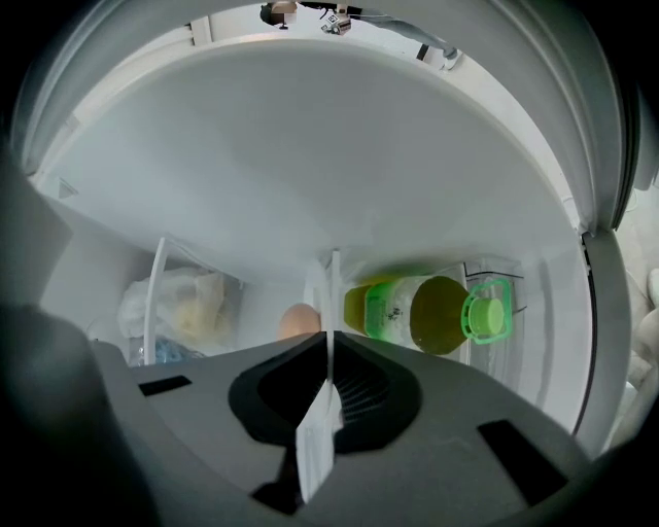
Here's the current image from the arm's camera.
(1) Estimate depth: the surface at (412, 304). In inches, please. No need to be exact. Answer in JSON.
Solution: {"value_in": 5}
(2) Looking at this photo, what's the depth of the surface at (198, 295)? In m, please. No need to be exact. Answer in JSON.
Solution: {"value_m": 0.22}
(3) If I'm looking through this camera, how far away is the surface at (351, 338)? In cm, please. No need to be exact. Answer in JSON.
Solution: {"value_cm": 10}
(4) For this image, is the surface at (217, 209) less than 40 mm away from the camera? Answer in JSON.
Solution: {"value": false}
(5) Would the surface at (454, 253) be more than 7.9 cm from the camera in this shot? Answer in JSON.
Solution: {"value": true}
